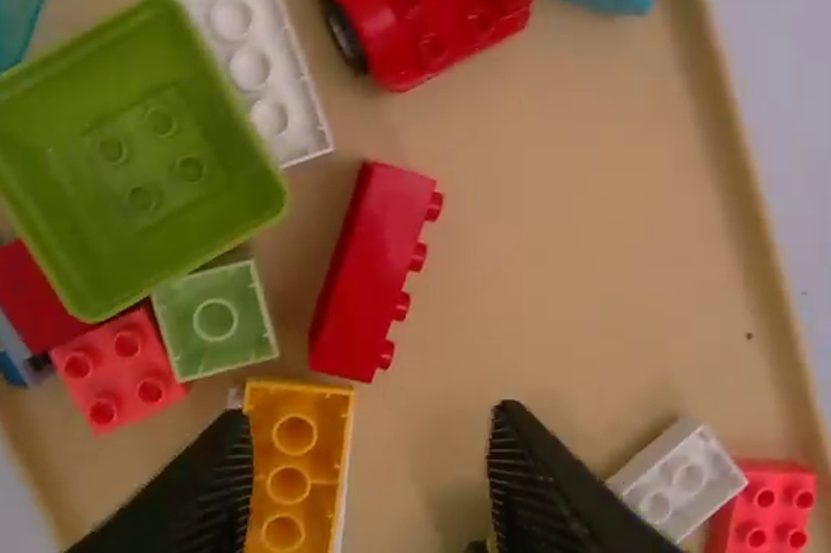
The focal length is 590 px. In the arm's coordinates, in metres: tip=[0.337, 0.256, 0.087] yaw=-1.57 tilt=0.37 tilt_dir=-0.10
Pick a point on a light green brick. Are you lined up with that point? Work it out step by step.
Light green brick: at (211, 312)
Spot straight below the gripper: (362, 316)
Offset right in the picture ≈ -0.048 m
Offset up in the picture ≈ 0.000 m
Picture right, in the arm's axes = (cos(yaw), sin(yaw)) = (cos(-1.57), sin(-1.57)) = (0.001, -1.000)
Picture up, in the arm's axes = (-sin(yaw), cos(yaw)) = (1.000, 0.001)
Move = offset right · picture right + offset up · picture up = -0.048 · (0.001, -1.000) + 0.000 · (1.000, 0.001) = (0.000, 0.048) m
Goal = tip + move = (0.337, 0.256) + (0.000, 0.048) = (0.337, 0.304) m
Length of the move = √(0.000² + 0.048²) = 0.048 m
Lined up (within 0.02 m)? 0.048 ≥ 0.02, so no
